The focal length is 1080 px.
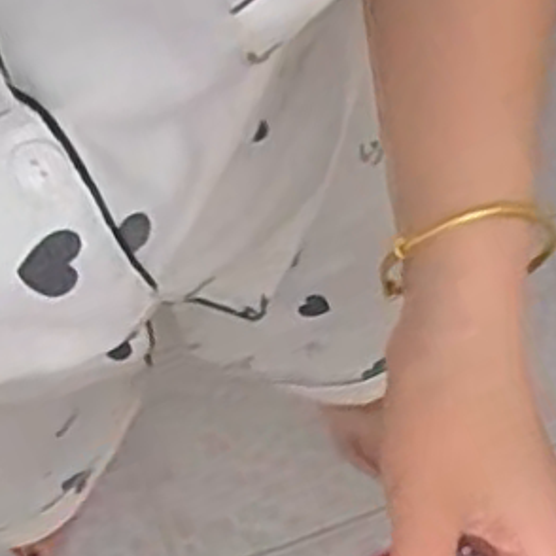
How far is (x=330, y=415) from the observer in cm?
133.2

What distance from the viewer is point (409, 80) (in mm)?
386

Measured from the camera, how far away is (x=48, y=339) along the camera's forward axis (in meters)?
0.389

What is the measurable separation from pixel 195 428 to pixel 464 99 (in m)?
1.056

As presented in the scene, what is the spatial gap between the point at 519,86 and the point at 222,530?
1058 millimetres

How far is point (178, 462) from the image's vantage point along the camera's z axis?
1365mm

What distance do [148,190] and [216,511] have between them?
1.027 meters

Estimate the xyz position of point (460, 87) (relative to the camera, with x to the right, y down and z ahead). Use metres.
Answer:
(0.062, -0.065, 0.366)

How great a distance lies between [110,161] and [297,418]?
103.7 centimetres

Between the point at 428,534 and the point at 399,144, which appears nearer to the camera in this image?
the point at 428,534

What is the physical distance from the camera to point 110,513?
4.535ft

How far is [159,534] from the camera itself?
4.438ft

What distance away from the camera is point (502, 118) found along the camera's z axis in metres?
0.351

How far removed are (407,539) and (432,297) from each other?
2.99 inches

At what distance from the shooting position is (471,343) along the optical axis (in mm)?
331

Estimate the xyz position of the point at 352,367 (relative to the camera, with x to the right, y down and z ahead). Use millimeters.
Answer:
(55, 66, 781)

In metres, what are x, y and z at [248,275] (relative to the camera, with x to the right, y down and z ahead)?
(-0.014, -0.001, 0.557)

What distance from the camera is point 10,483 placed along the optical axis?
2.341 feet

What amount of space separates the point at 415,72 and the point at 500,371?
116 mm
